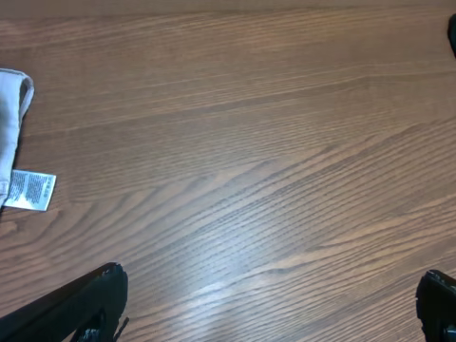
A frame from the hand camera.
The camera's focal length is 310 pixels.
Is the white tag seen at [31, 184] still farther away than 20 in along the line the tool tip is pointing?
no
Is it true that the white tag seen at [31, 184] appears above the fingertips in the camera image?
yes
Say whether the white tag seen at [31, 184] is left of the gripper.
yes
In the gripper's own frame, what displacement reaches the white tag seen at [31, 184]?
left 9.5 in, down 2.9 in and forward 7.7 in
